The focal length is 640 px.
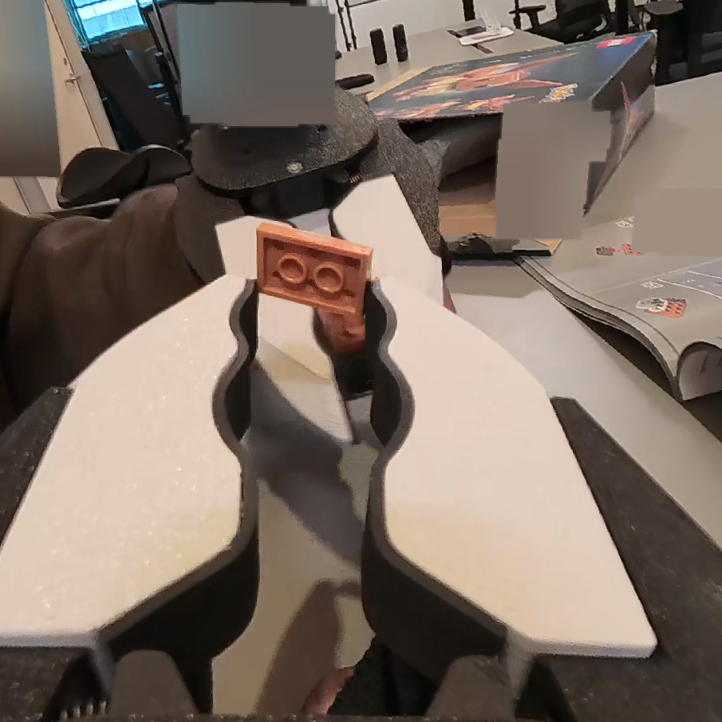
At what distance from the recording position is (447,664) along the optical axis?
7.3 centimetres

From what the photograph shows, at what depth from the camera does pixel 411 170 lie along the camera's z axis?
0.231 meters

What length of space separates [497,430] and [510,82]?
0.538m

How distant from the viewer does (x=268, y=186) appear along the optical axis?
22.9cm

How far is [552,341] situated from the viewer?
34.2 centimetres

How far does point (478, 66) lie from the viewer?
0.659m

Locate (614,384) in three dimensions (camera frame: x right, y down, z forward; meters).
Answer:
(0.114, 0.009, 0.302)

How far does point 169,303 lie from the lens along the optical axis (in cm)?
33.9

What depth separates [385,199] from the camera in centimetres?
22.4

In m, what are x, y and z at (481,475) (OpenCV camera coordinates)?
(0.015, 0.014, 0.084)

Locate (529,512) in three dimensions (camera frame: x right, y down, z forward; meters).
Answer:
(0.020, 0.018, 0.080)

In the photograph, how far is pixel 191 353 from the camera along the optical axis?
0.101 m

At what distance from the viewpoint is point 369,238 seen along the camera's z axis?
0.215m
